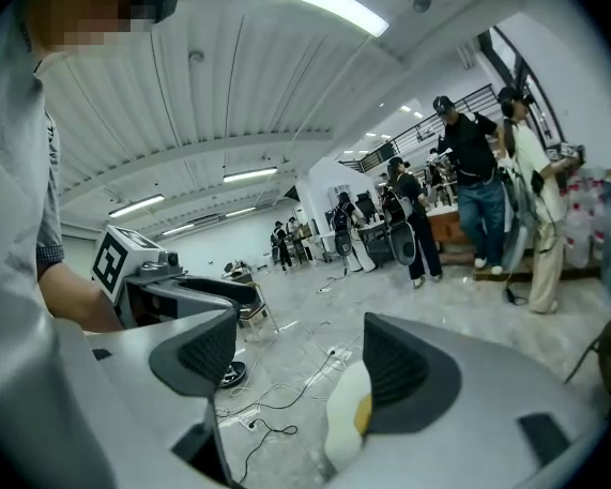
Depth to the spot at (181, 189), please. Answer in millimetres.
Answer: 2865
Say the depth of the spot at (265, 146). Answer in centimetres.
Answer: 264.5
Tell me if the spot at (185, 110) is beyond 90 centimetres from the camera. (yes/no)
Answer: yes
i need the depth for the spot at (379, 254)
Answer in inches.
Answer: 113.3
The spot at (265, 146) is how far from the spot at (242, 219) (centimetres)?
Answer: 227.4
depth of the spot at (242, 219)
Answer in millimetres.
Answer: 4307
